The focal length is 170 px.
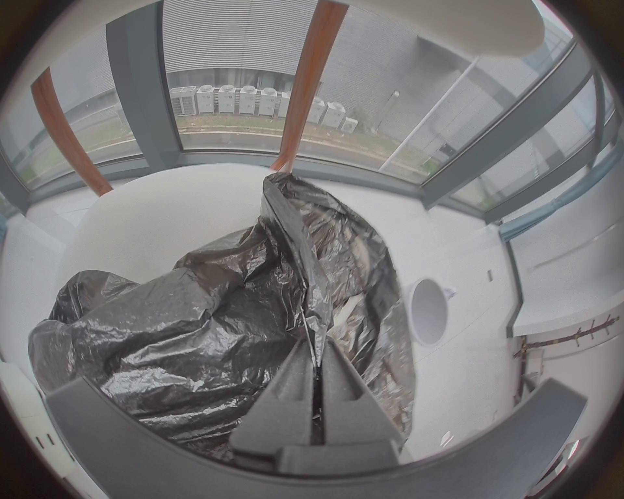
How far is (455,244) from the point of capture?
1002 millimetres

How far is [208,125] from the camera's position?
0.421 metres

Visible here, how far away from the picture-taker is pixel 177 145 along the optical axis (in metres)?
0.426

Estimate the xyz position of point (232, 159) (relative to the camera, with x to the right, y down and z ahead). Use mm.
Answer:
(-296, -332, 547)

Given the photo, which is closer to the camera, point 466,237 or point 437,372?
point 437,372

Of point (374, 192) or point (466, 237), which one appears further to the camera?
point (466, 237)

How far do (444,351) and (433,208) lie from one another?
3.024 ft

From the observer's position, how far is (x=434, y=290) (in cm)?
47.6

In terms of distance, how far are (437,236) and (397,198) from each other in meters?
0.382

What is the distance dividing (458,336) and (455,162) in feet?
3.273

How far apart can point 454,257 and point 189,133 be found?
154.8 centimetres

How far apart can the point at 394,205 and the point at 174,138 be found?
1.029 metres

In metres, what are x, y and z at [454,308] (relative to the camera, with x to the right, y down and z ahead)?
(0.864, 0.362, 0.807)

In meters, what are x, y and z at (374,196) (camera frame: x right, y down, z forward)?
(0.319, -0.272, 0.818)

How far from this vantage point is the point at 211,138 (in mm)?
463

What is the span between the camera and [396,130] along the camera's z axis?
54.5 cm

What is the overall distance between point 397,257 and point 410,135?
0.549 metres

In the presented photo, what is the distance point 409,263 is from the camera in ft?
2.516

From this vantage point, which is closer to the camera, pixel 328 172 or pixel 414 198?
pixel 328 172

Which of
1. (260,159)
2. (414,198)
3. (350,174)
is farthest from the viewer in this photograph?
(414,198)

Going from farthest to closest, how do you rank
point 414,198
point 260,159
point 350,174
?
point 414,198 → point 350,174 → point 260,159

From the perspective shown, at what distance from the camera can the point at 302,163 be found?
0.646 metres

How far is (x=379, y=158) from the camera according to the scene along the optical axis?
2.255 feet
